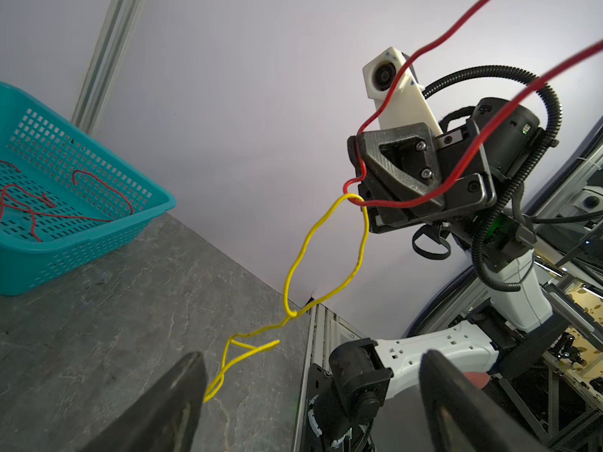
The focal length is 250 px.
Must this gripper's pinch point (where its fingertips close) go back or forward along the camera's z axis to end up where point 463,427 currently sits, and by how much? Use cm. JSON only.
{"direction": "back", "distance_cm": 2.5}

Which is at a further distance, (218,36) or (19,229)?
(218,36)

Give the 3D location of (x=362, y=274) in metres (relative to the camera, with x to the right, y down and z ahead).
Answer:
(0.169, 0.124, 0.696)

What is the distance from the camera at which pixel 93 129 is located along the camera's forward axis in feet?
2.141

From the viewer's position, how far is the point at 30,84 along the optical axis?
1.730ft

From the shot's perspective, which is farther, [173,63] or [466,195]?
[173,63]

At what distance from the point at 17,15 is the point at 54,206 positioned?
1.061 feet

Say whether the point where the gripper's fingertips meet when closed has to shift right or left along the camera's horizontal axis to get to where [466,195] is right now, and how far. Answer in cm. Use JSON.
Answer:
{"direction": "right", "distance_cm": 11.2}

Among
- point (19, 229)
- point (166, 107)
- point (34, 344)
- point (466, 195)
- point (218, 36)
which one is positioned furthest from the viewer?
point (166, 107)

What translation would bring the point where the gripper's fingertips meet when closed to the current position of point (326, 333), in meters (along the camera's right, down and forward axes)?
(0.062, 0.198, 0.535)

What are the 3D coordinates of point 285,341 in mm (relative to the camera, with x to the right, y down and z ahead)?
(-31, 218, 521)

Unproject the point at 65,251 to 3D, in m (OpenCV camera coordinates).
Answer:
(-0.274, 0.027, 0.303)

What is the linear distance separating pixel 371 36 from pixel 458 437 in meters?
0.666

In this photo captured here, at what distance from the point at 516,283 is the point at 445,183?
0.269 meters

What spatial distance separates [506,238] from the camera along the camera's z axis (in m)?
0.267

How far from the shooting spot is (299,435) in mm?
382

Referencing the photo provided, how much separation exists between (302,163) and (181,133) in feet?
1.028

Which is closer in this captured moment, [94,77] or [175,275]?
[175,275]

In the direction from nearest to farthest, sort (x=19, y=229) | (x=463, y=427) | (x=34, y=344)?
(x=463, y=427), (x=34, y=344), (x=19, y=229)

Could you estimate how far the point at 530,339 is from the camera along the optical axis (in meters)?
0.369

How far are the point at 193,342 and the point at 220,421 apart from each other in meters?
0.111

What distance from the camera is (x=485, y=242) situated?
0.885 ft

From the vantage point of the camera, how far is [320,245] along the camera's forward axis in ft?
2.250

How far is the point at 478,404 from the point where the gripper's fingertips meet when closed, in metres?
0.054

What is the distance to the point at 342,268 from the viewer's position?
69.7cm

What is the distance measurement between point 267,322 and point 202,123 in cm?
46.9

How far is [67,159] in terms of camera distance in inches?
18.51
